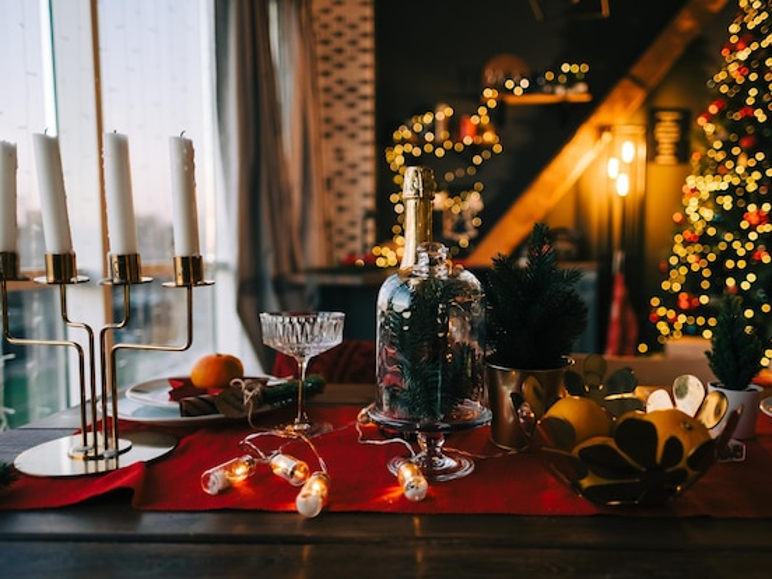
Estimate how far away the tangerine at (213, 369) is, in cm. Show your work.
Edge pixels: (189, 373), (243, 368)
True size ≈ 10.3 cm
Apparent size = √((243 - 189)² + (373 - 368)²) = 54 px
Focal length ≈ 630 px
Depth = focal length · true size / apparent size = 630 · 10.3 / 54 = 120.2 cm
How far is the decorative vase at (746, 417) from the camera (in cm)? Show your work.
Edge pixels: (750, 383), (750, 439)
True size ≈ 8.7 cm
Apparent size = 439 - 383 = 56 px
Depth = focal length · true size / apparent size = 630 · 8.7 / 56 = 97.9 cm
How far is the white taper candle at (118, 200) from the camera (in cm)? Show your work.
Edge pixels: (113, 132), (123, 254)
True size ≈ 16.5 cm
Apparent size = √((123 - 113)² + (254 - 132)²) = 122 px
Depth = focal length · true size / apparent size = 630 · 16.5 / 122 = 85.2 cm
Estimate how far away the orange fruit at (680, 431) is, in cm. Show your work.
Edge pixels: (643, 415), (713, 438)
True size ≈ 8.1 cm
Apparent size = √((713 - 643)² + (438 - 415)²) = 74 px
Depth = focal length · true size / apparent size = 630 · 8.1 / 74 = 69.0 cm
